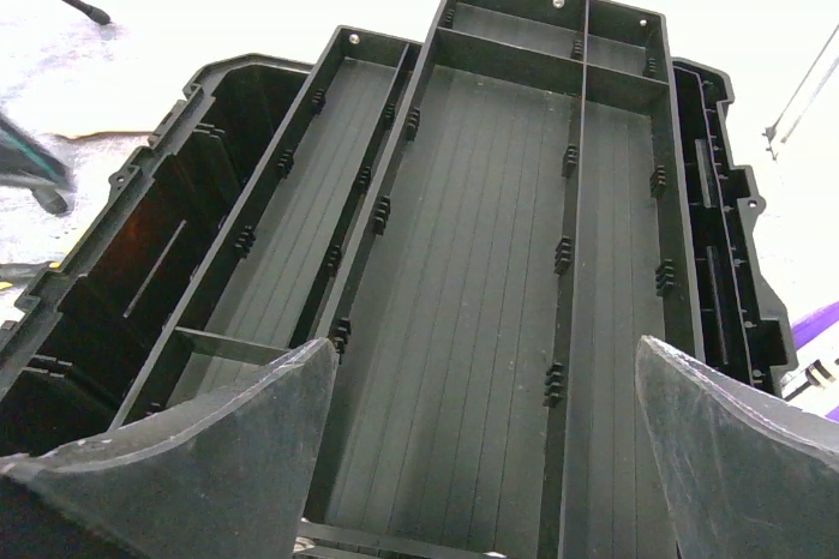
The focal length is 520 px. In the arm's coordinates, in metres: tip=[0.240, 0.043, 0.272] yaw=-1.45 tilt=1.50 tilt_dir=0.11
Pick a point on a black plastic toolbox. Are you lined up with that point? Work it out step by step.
Black plastic toolbox: pixel (467, 204)
Where the gripper would land if lowered vertically: (474, 444)
Offset right in the image ≈ -0.006 m
Offset up in the image ≈ 0.132 m
Image right, in the arm's axes = (cos(yaw), sin(yaw)) = (cos(-1.45), sin(-1.45)) = (0.121, -0.993)
Image up, in the arm's axes = (-sin(yaw), cos(yaw)) = (0.993, 0.121)
Move = offset right · image right + offset up · image up = -0.006 · (0.121, -0.993) + 0.132 · (0.993, 0.121) = (0.130, 0.022) m
Target = tip + move = (0.240, 0.043) + (0.130, 0.022) = (0.370, 0.065) m
Distance to move = √(0.130² + 0.022²) = 0.132 m
Lined up (within 0.02 m)? 0.132 ≥ 0.02, so no
